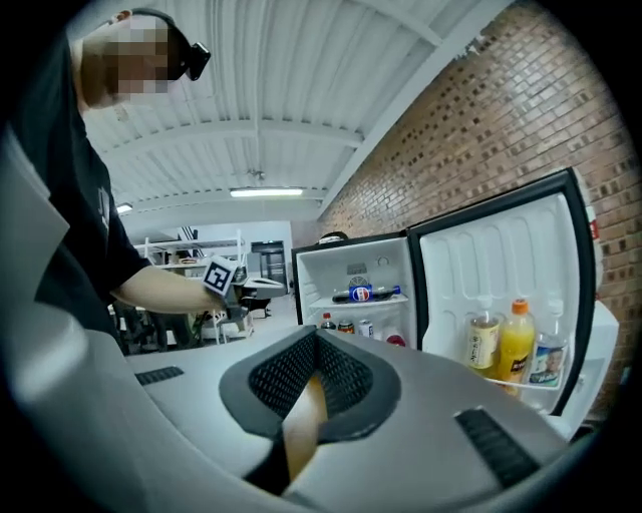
Question: How far do you reckon pixel <353, 215> is from the blue label near <366, 294>?
Answer: They're about 1.83 metres apart.

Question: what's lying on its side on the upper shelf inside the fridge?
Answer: It's a dark bottle with a blue Pepsi label.

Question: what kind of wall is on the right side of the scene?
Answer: It's a brick wall in brown and tan tones.

Question: What's the spatial distance between the black mini fridge near <351, 274> and pixel <243, 218>?
Answer: My estimate is 3.13 metres.

Question: Pixel <191, 228> from pixel <325, 137>, distance?
Answer: approx 5.95 metres

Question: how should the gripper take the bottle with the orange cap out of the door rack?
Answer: grip around the body, lift straight up clear of the rack

